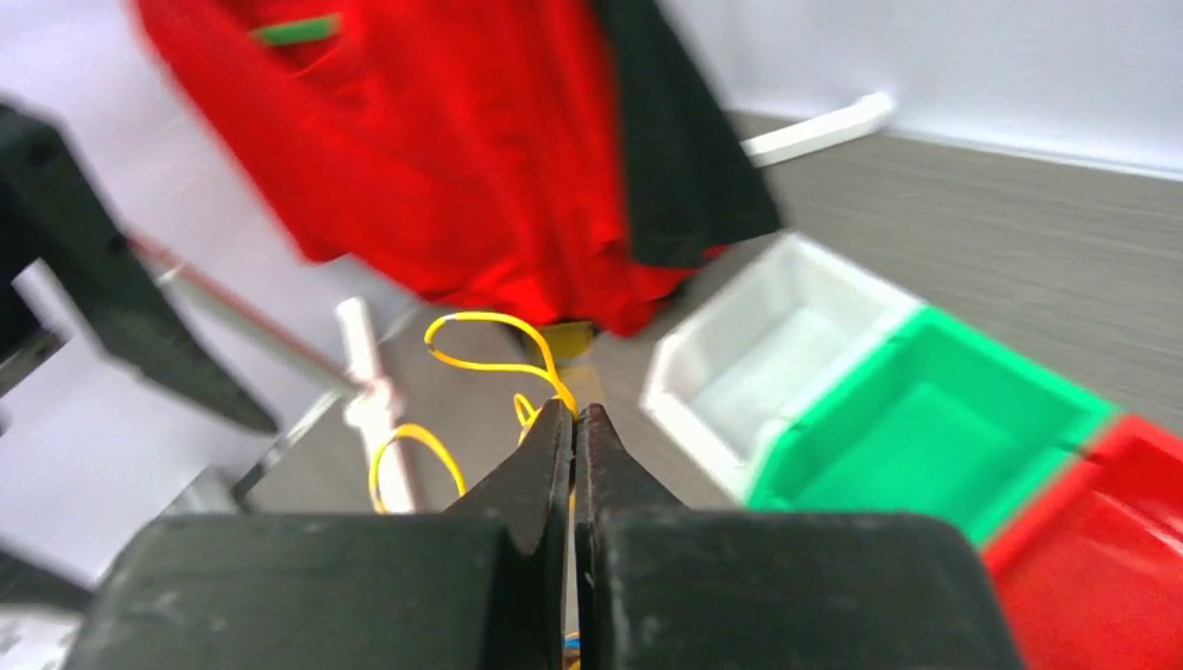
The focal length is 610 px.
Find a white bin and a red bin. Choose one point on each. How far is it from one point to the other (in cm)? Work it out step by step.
White bin: pixel (749, 362), depth ≈ 52.0 cm
Red bin: pixel (1086, 557), depth ≈ 35.5 cm
Difference across the image ≈ 19.1 cm
Depth difference = 52.0 - 35.5 = 16.5 cm
Straight-line distance = √(difference across the image² + depth difference²) = √(19.1² + 16.5²) = 25.2 cm
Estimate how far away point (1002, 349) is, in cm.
36.7
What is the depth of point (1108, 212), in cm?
47.3
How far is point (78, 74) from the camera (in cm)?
51.9
